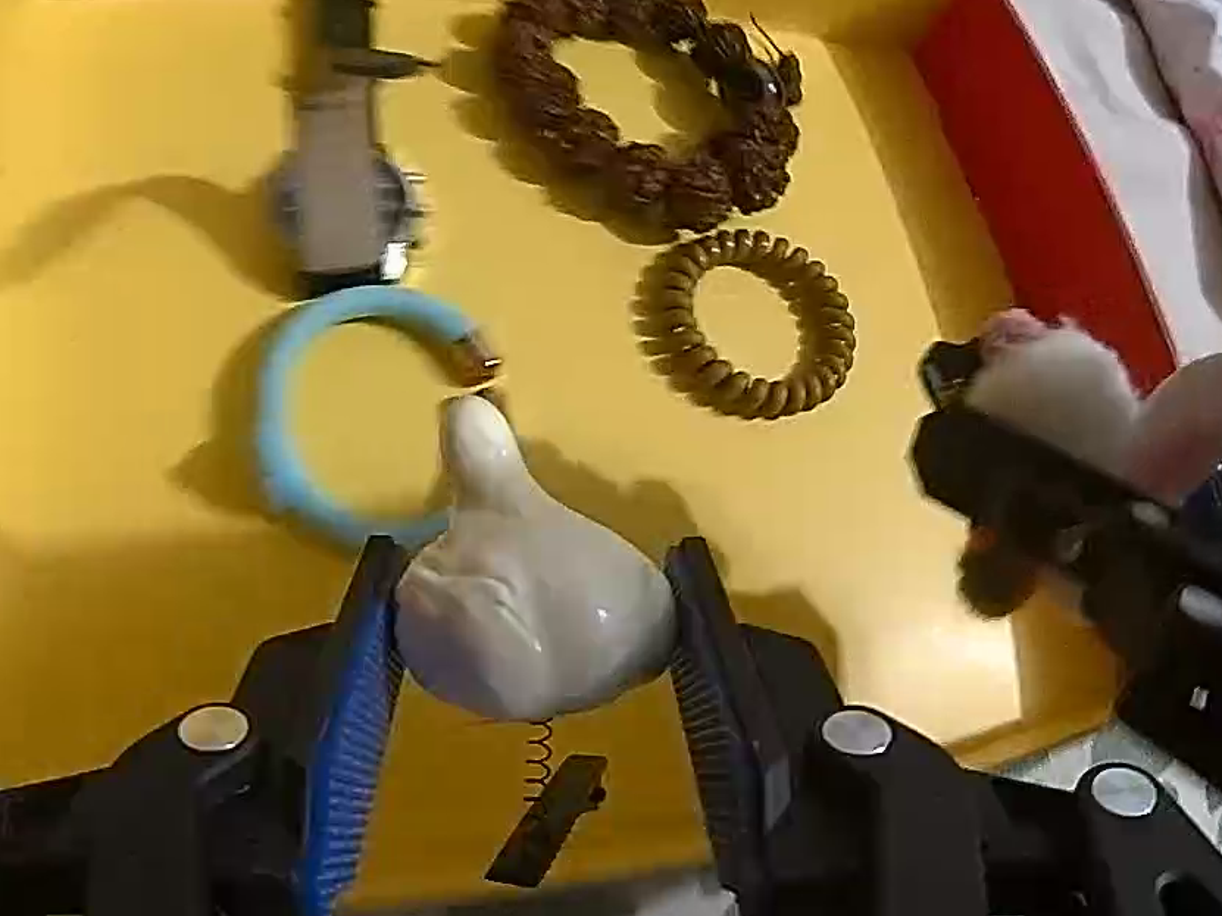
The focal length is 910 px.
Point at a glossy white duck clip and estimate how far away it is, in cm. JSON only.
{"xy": [518, 597], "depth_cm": 10.0}
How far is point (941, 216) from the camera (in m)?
0.28
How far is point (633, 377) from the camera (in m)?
0.23
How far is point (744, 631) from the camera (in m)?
0.10
